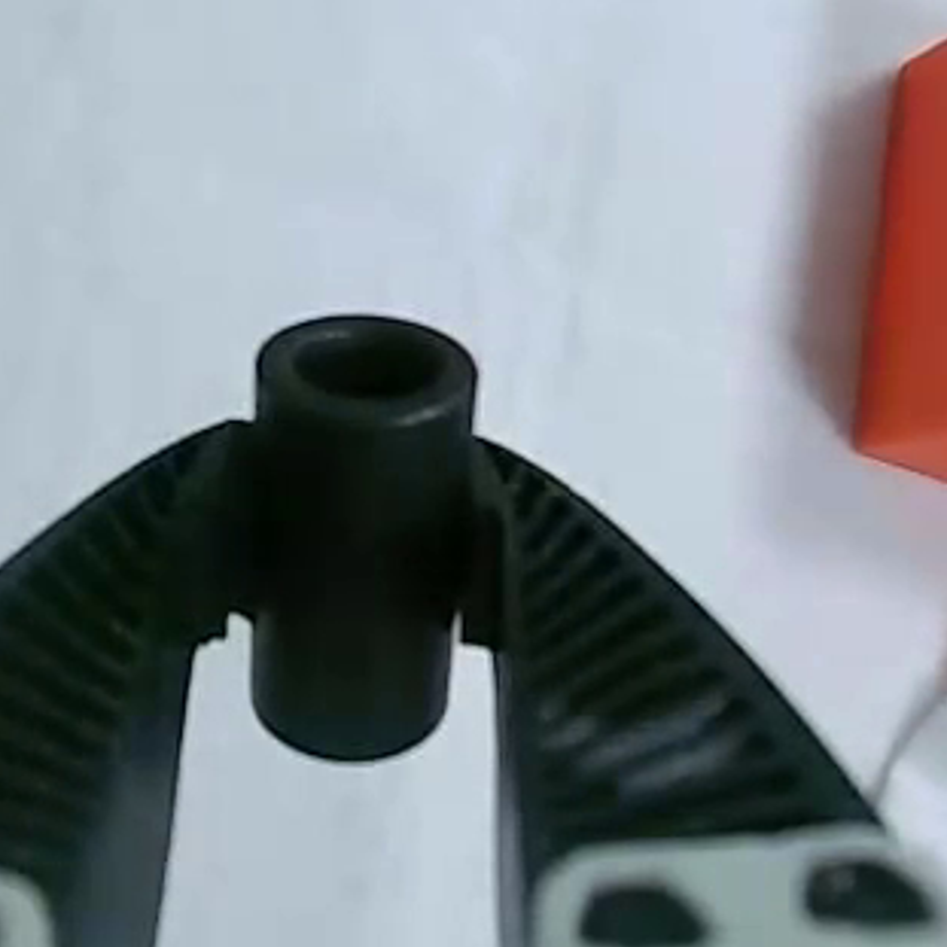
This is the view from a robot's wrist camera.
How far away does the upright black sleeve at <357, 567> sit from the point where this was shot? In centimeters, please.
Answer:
12.2 cm
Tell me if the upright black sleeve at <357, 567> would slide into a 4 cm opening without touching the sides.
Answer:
yes
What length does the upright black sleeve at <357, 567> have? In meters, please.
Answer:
0.042 m
